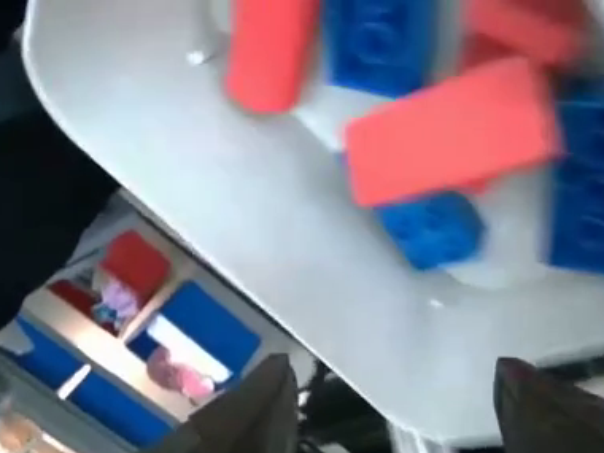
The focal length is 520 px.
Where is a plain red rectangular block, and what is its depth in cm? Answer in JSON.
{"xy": [538, 26], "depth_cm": 14.7}
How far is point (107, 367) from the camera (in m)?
1.794
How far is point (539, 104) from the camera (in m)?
0.149
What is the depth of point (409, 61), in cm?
17.2
